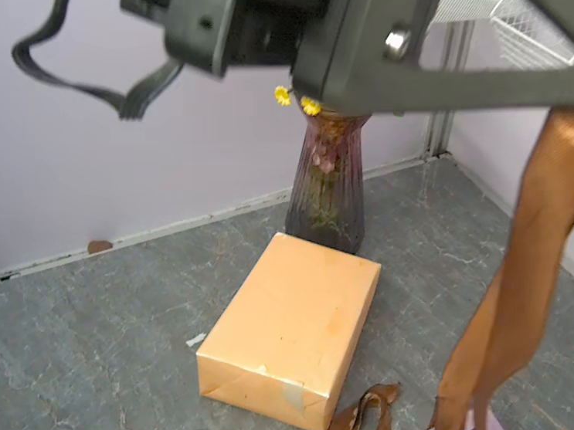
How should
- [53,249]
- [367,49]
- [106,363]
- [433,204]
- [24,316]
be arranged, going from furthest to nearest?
[433,204]
[53,249]
[24,316]
[106,363]
[367,49]

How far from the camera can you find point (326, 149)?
0.596 meters

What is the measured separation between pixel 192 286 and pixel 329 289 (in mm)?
179

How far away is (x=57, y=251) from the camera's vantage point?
0.738 m

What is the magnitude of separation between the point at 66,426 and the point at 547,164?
20.84 inches

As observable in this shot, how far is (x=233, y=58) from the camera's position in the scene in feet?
0.346

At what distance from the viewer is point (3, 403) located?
0.564 meters

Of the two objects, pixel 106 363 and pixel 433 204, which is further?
pixel 433 204

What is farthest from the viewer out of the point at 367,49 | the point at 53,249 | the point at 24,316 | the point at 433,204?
the point at 433,204

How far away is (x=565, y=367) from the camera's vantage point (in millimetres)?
571

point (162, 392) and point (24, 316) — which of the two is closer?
point (162, 392)

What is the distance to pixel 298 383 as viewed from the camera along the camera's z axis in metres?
0.494

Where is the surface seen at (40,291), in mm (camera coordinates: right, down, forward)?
(-258, 74, 661)

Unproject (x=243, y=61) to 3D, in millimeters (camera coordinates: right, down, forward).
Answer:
(-8, -29, 108)

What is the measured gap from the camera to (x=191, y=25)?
0.102m

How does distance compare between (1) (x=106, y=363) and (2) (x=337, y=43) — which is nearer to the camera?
(2) (x=337, y=43)

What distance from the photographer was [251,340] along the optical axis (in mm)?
530

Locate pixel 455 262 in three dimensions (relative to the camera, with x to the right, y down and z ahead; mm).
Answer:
(237, 61, 698)

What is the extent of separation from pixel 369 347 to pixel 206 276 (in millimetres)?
216

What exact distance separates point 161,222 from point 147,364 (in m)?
0.223

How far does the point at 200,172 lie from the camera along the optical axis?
0.744 meters

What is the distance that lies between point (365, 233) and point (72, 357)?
366 millimetres

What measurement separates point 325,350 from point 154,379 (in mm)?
177
